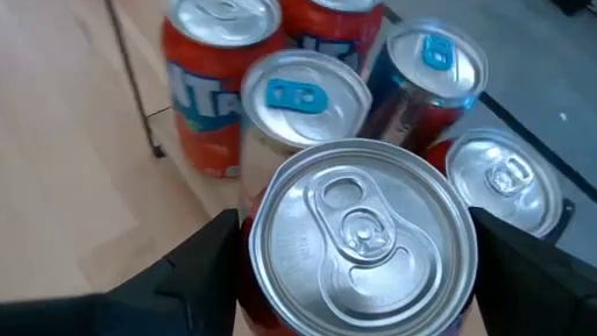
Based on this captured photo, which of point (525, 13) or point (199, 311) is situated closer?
point (199, 311)

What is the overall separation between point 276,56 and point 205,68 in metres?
0.04

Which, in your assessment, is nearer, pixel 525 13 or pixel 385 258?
pixel 385 258

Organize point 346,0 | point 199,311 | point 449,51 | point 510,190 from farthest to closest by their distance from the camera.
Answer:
point 346,0
point 449,51
point 510,190
point 199,311

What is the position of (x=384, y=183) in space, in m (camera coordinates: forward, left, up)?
(0.096, -0.022, -0.004)

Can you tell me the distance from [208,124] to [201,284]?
0.487 ft

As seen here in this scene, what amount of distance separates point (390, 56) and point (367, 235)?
4.32 inches

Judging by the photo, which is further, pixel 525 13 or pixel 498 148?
pixel 525 13

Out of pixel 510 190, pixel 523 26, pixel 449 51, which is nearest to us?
pixel 510 190

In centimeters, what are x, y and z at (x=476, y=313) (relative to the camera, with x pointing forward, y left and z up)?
(24.6, -12.1, -9.8)

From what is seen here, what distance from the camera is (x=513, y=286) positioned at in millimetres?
79

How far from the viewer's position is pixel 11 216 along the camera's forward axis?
10.84 inches

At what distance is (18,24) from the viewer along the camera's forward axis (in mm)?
368

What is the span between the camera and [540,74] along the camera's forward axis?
184.7 centimetres

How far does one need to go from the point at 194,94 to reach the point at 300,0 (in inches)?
3.08

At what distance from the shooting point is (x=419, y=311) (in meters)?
0.08

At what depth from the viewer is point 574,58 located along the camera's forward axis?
1970mm

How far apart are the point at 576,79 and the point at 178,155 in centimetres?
226.9

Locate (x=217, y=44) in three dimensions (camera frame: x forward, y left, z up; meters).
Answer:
(0.173, 0.037, 0.056)

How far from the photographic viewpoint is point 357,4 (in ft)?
0.68

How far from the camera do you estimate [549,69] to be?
1.88 meters

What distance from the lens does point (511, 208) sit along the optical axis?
0.15m

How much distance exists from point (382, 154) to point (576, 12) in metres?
2.85
